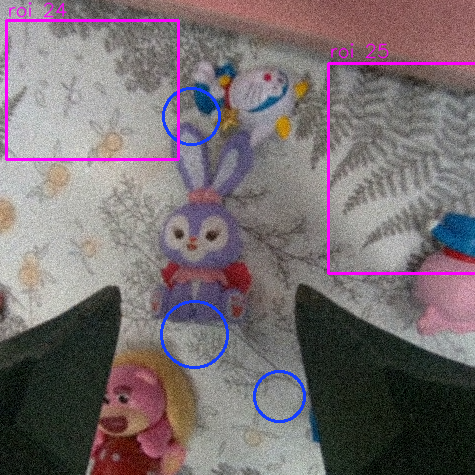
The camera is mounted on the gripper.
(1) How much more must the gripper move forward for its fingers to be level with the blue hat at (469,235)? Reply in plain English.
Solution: Close to 0.7 inches.
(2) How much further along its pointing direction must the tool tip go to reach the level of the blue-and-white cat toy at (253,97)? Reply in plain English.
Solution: 2.5 inches in the pointing direction.
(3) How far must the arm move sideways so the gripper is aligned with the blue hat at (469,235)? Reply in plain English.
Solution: That's 4.0 inches to the right.
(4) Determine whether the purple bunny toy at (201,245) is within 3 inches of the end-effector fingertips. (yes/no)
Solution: Yes
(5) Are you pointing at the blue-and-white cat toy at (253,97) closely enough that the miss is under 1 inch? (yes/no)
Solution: No
